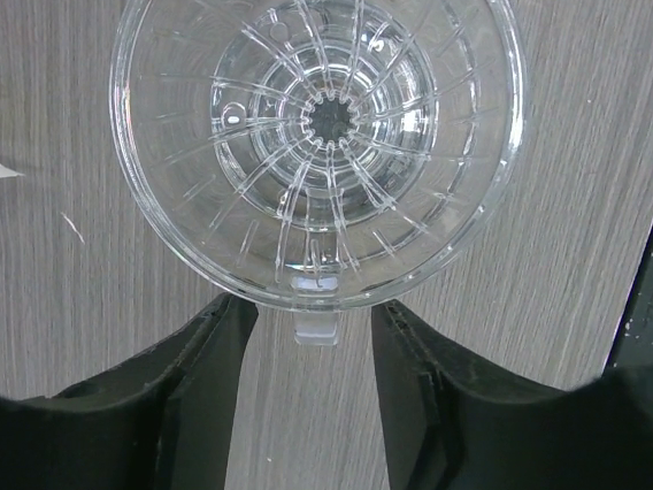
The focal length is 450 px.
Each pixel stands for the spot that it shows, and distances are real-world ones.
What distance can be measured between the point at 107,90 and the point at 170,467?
27.9cm

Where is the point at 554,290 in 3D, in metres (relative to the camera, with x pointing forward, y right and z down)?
(0.293, 0.148, 0.030)

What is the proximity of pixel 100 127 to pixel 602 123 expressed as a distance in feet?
1.023

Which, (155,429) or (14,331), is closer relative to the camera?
(155,429)

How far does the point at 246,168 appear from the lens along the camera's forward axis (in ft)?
0.483

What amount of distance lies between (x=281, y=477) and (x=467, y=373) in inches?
12.18

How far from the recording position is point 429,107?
13.9 centimetres

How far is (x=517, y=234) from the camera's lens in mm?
287

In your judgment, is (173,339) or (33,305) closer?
(173,339)

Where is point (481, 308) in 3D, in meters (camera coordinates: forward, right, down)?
(0.300, 0.102, 0.042)

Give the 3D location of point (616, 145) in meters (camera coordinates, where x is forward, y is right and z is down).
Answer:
(0.270, 0.174, -0.060)

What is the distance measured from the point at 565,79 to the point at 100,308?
33.8 centimetres

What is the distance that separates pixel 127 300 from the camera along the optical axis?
31.7 centimetres

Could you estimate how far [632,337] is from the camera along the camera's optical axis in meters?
0.295

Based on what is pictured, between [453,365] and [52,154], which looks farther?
[52,154]

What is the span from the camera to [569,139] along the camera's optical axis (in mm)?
272

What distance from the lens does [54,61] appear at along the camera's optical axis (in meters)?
0.283

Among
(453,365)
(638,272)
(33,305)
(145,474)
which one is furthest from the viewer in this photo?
(33,305)

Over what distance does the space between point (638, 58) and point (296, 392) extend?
300 millimetres

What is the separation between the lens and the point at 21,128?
29.4 centimetres

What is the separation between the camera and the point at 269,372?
0.322m

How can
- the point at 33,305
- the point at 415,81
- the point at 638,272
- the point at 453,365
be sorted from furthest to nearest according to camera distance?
1. the point at 33,305
2. the point at 638,272
3. the point at 415,81
4. the point at 453,365

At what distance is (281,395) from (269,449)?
47 mm
